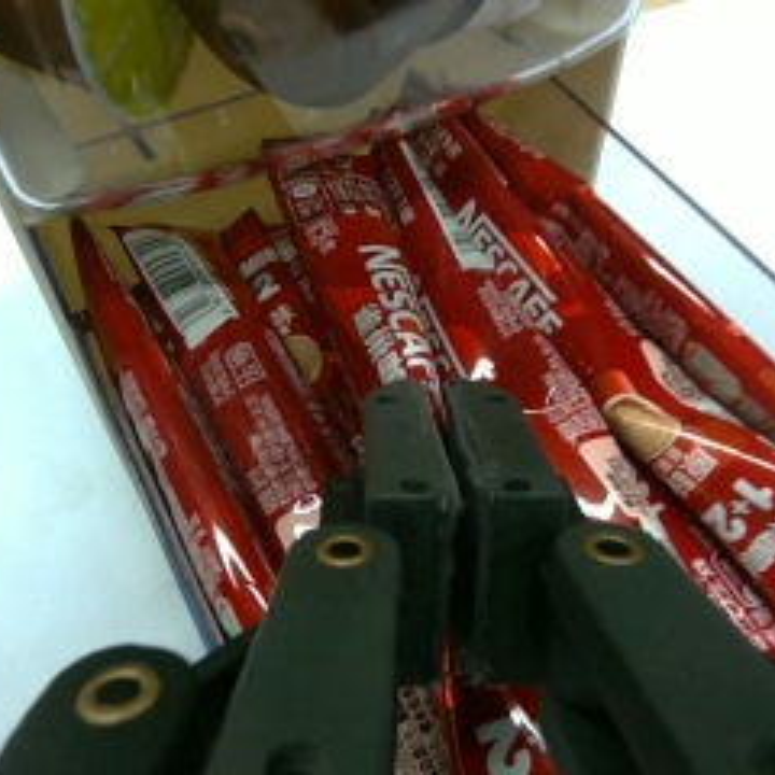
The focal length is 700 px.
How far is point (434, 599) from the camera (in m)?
0.079
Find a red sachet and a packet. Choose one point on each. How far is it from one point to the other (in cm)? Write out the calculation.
Red sachet: at (208, 521), depth ≈ 11.0 cm
Packet: at (285, 453), depth ≈ 12.5 cm
Offset in the image plane ≈ 1.4 cm
Depth offset = 12.5 - 11.0 = 1.5 cm
Distance = √(offset in the image plane² + depth offset²) = √(1.4² + 1.5²) = 2.1 cm
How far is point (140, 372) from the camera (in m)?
0.124
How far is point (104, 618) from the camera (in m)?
0.173
